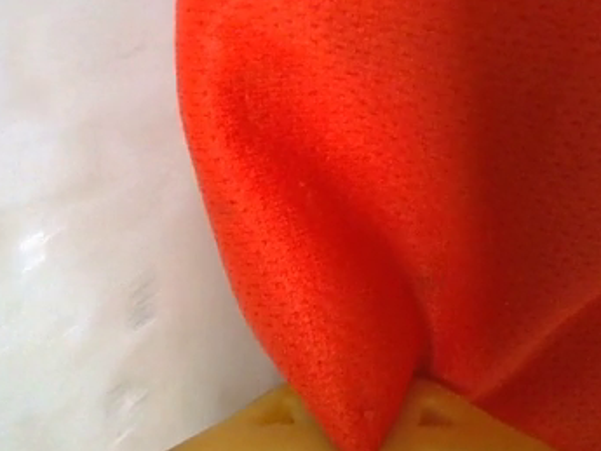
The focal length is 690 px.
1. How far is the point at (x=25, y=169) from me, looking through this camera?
roughly 9.3 centimeters
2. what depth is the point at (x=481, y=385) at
roughly 9.6 centimeters
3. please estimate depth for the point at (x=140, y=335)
roughly 10.0 centimeters
